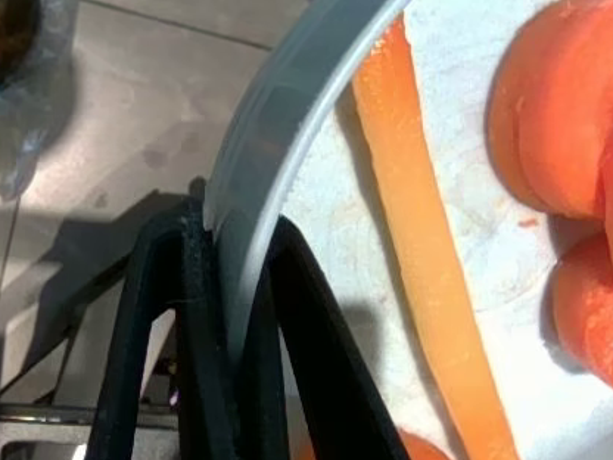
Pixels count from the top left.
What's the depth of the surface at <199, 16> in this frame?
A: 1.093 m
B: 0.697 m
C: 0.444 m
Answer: A: 1.093 m
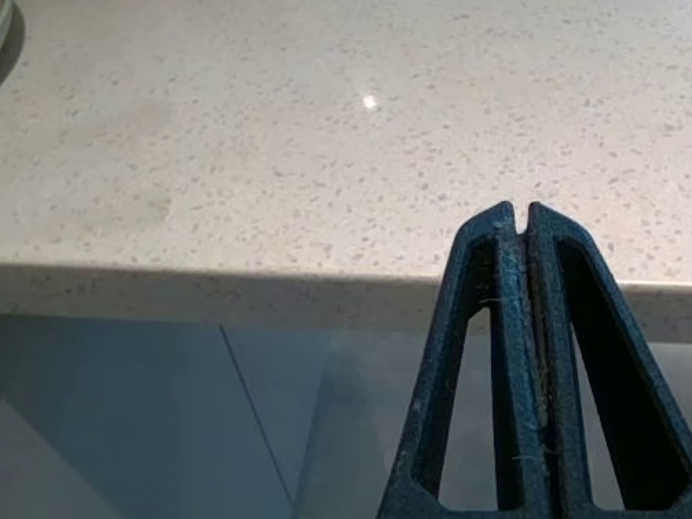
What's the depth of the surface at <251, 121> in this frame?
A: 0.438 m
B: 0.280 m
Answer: A: 0.438 m
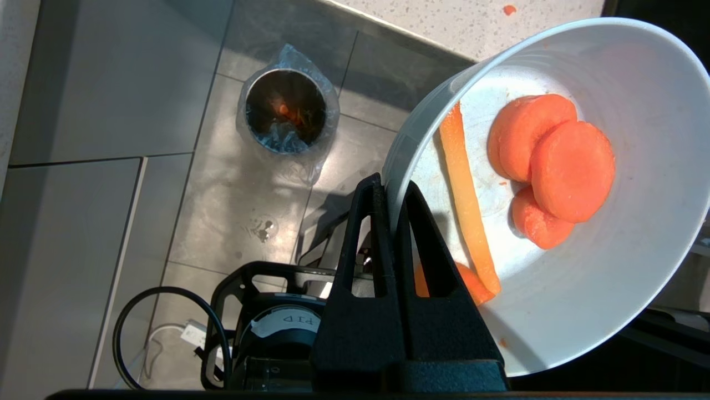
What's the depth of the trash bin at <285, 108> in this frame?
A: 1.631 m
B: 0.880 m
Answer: B: 0.880 m
